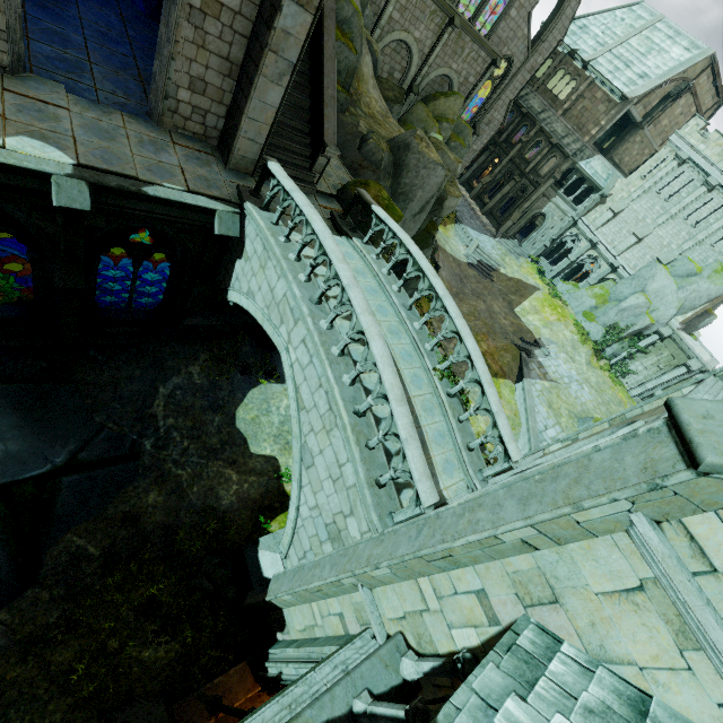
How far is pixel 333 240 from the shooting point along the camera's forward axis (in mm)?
7598

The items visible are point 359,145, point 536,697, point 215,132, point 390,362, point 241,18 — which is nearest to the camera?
point 536,697

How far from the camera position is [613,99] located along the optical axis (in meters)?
32.7

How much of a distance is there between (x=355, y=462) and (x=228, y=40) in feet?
33.8

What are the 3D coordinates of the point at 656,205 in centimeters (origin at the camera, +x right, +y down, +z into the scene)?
(2689, -1424, 3291)

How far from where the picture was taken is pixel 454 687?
5160 mm

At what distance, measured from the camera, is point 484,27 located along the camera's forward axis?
2830cm

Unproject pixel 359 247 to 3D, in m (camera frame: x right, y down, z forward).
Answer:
(-0.05, -3.42, 10.89)

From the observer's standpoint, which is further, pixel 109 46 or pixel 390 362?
pixel 109 46

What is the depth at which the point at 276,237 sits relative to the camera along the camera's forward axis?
873cm

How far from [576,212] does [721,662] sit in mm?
42709

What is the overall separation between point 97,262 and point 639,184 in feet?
142

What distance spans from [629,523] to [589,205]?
4198 cm

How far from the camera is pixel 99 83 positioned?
30.4 feet

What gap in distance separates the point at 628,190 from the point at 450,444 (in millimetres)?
39048

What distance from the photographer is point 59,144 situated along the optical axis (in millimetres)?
7504

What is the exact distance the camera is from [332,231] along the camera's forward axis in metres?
11.7

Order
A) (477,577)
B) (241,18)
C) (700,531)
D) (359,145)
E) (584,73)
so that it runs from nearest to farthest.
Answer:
(700,531) < (477,577) < (241,18) < (359,145) < (584,73)

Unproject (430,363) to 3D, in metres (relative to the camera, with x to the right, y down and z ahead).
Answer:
(1.79, 0.04, 9.29)

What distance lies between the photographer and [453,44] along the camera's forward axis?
26.1m

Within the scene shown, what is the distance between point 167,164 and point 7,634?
11130mm

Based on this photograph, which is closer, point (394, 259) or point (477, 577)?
point (477, 577)

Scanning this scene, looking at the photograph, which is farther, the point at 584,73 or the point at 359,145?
the point at 584,73
